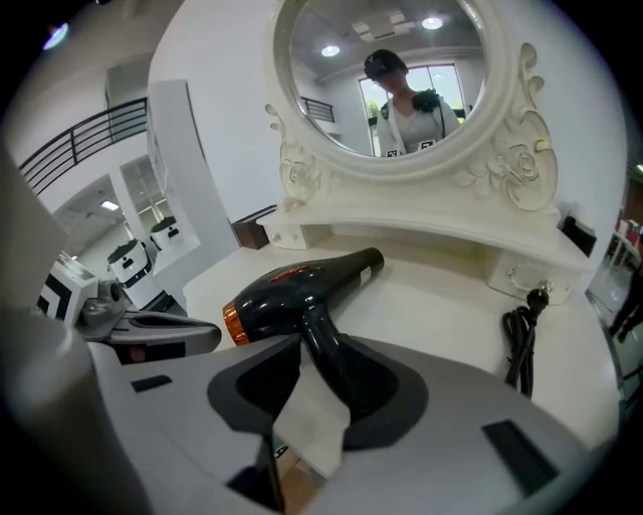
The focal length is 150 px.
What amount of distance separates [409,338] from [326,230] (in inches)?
13.44

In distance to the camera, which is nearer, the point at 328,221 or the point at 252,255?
the point at 328,221

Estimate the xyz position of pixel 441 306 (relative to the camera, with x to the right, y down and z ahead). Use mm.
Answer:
(168, 63, 174)

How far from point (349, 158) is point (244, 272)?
37.4cm

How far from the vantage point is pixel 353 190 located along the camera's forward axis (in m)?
0.338

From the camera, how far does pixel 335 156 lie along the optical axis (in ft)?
1.007

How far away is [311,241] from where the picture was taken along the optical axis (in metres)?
0.397

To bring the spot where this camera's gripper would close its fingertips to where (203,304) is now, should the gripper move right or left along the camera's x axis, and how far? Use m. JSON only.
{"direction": "left", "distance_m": 0.263}

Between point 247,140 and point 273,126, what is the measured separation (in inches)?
7.98

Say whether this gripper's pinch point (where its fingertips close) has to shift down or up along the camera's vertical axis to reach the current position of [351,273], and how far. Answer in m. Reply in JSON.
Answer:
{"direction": "up", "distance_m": 0.037}

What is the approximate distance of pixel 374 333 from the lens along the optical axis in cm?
17.2

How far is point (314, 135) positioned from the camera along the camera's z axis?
0.306 m

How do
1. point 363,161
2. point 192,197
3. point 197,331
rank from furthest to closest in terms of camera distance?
point 192,197, point 363,161, point 197,331

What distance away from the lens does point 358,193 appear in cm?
33.4

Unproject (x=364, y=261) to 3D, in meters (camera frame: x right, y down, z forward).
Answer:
(0.065, 0.000, 0.223)

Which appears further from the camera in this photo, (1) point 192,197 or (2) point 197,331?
(1) point 192,197

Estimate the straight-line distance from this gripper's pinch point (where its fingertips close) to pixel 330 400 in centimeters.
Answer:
8.7

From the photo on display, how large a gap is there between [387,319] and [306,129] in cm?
43.5

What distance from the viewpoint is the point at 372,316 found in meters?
0.194

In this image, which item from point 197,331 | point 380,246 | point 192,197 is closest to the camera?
point 197,331

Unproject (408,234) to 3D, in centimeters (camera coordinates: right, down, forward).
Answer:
(19.9, -5.9, 31.4)

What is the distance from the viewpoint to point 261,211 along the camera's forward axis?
0.577 m

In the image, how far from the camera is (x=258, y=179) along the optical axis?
1.799 ft

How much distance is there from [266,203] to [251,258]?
29.5 centimetres

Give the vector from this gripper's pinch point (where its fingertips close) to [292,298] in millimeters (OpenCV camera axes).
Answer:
(-19, -19, 30)

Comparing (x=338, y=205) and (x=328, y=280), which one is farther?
(x=338, y=205)

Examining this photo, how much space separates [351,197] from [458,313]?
0.316 metres
